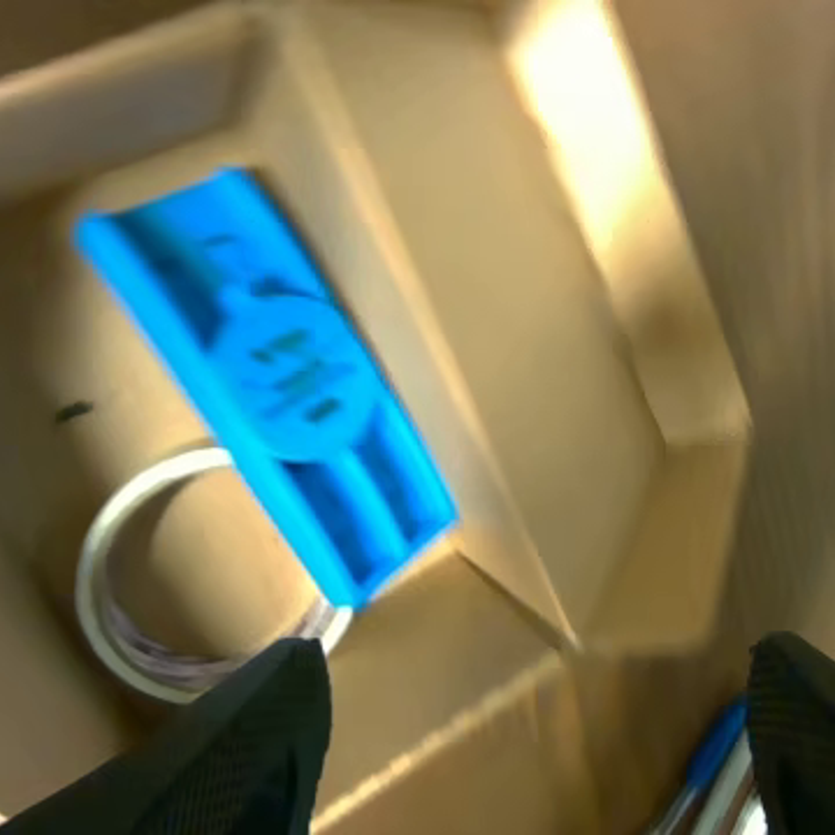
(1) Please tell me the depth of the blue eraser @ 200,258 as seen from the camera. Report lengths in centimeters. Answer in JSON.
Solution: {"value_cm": 23.4}
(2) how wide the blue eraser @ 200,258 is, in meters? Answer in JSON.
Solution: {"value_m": 0.053}
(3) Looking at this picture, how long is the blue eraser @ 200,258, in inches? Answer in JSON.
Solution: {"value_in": 5.5}
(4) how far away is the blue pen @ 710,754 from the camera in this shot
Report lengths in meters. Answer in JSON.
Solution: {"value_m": 0.377}
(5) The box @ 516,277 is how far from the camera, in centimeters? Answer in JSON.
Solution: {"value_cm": 25.6}
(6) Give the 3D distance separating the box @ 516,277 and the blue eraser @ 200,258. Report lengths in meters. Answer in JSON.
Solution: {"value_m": 0.100}
